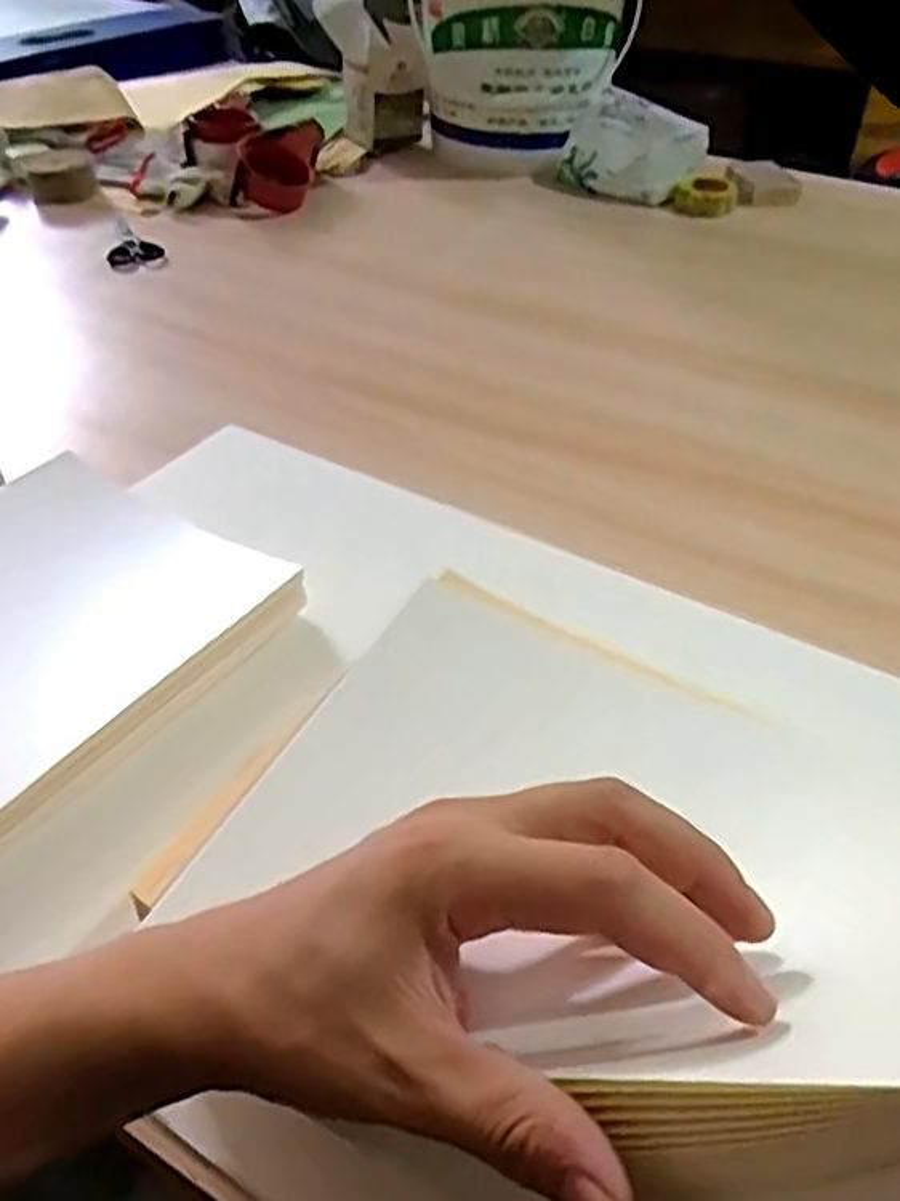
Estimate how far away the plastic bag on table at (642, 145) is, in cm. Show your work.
Opposite edges: (583, 118), (701, 168)
Physical size: about 13.8 cm
Size in the image = sqrt((701 - 583)^2 + (168 - 118)^2) = 128 px
Focal length: about 940 px
Depth = focal length * physical size / size in the image = 940 * 13.8 / 128 = 101.3 cm
